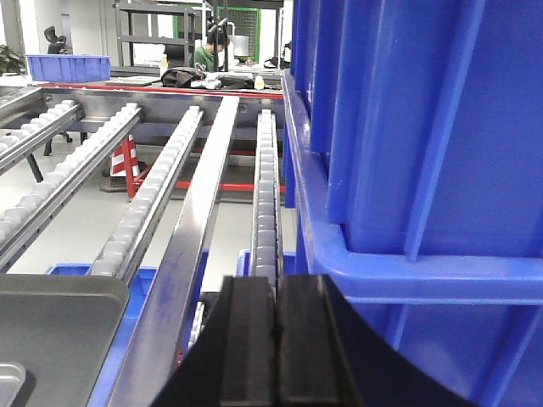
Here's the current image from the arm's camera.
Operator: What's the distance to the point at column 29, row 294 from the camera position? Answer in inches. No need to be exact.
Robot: I'd say 16 in.
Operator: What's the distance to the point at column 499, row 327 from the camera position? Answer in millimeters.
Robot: 228 mm from the camera.
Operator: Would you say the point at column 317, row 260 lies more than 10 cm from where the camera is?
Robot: Yes
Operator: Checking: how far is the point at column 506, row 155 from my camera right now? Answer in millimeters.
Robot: I'd say 194 mm.
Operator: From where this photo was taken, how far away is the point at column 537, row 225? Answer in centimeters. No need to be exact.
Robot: Roughly 21 cm.
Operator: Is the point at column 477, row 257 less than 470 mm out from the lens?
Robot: Yes
